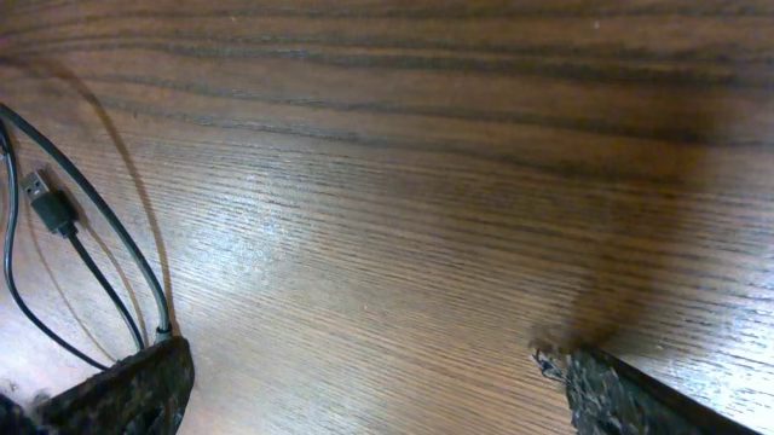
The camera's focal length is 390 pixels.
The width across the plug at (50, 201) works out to 1.6 centimeters.
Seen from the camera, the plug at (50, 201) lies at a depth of 19.5 centimeters.
